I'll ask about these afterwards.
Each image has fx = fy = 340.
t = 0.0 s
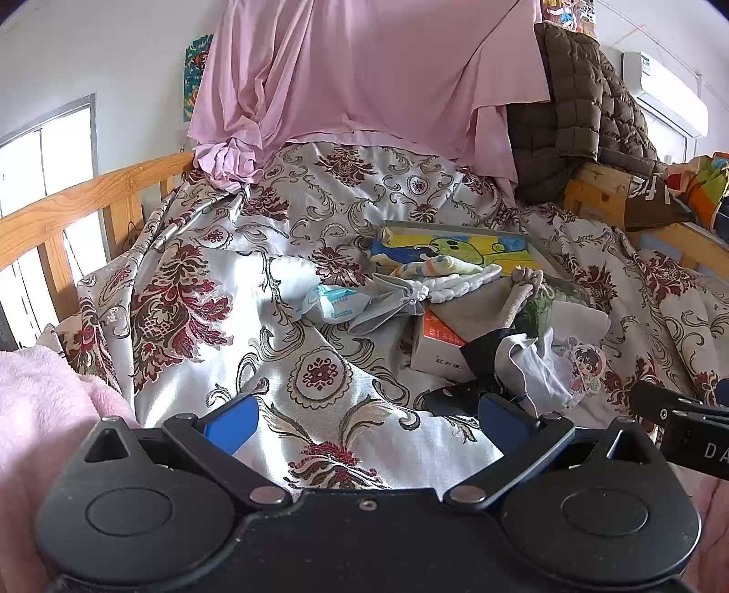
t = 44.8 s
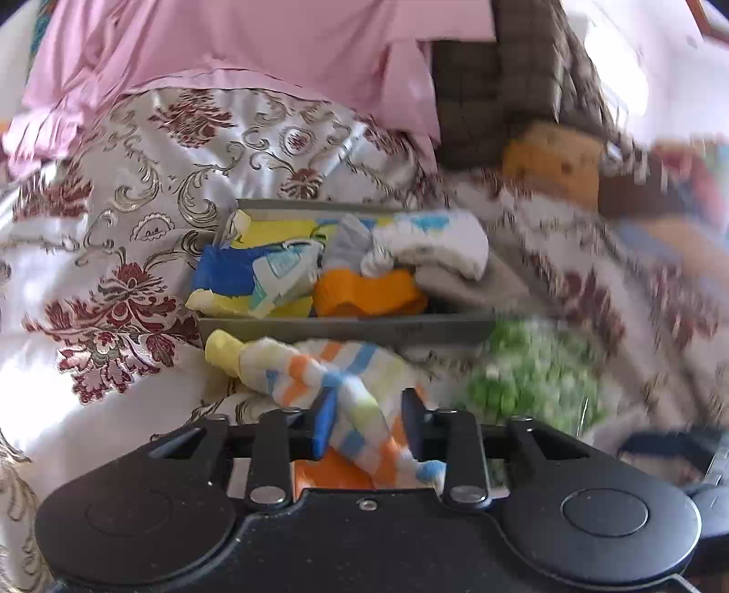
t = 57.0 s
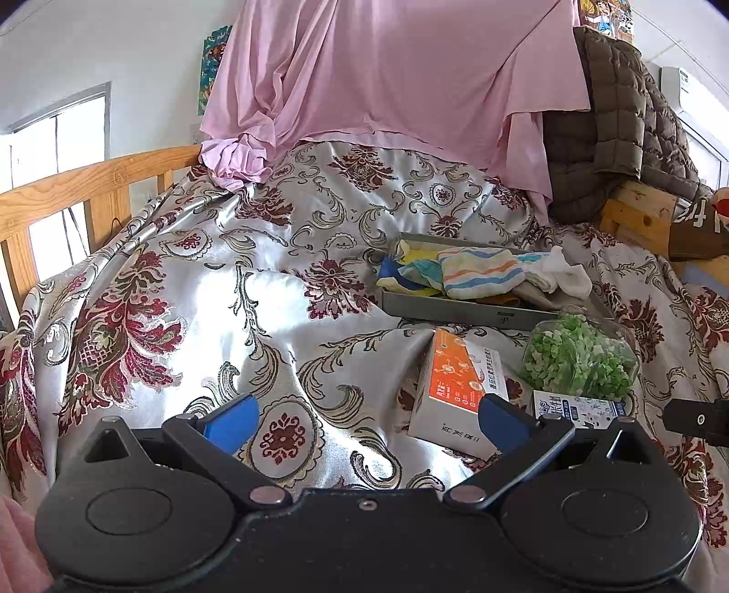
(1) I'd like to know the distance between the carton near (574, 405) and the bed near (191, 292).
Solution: 15.1 in
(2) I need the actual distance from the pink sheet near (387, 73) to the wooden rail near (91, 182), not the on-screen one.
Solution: 37.3 in
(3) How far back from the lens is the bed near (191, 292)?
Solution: 11.1 in
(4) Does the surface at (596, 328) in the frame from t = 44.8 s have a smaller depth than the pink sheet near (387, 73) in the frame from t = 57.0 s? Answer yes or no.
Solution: Yes
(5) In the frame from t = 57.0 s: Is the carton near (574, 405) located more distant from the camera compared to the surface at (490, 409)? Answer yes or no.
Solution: Yes
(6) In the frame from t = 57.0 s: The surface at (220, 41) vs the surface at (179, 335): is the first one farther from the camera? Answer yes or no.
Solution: Yes
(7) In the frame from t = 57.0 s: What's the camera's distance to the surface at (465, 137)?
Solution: 39.9 in
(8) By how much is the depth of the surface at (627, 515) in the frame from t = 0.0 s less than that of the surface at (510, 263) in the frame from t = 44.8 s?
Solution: 14.7 in
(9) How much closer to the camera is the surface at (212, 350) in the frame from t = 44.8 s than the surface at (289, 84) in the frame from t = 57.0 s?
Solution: 27.9 in
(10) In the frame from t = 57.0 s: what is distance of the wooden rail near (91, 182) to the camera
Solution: 14.6 in
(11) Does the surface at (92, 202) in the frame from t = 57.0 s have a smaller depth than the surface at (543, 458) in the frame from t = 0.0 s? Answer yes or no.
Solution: No
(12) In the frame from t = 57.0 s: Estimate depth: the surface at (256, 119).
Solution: 37.0 in
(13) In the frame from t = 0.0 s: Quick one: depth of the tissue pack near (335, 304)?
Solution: 15.8 in
